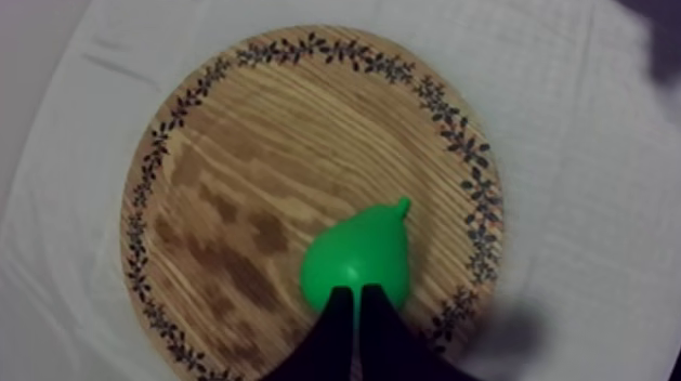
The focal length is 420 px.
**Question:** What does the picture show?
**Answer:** A dark gripper is over a smooth green object with a small nub, on a round wooden board with a leafy border, set on a white cloth.

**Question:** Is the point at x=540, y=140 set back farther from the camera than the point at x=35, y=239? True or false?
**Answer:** False

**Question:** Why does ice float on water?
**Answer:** Ice floats because it is less dense than liquid water.

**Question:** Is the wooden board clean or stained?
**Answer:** It looks stained, with several darker patches on its surface.

